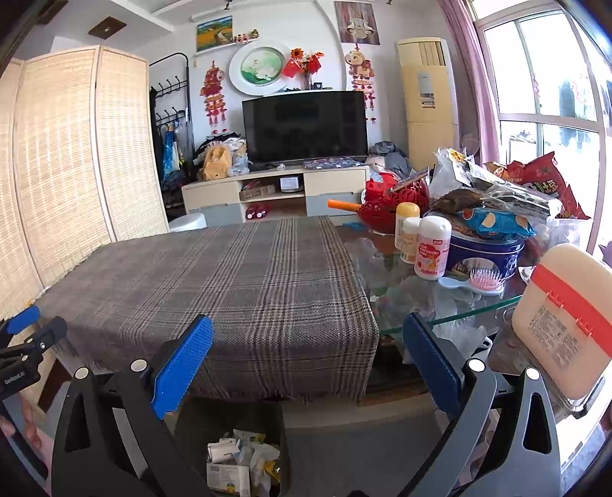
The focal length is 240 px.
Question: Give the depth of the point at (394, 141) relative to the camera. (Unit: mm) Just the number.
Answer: 1985

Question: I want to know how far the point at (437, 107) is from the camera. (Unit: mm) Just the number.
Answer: 1409

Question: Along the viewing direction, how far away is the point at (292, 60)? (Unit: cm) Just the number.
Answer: 163.9

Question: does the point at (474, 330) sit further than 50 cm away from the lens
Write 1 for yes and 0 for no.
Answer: 0

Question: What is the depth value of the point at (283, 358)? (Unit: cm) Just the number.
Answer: 29.6

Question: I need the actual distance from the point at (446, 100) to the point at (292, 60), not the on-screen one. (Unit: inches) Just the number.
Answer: 55.2

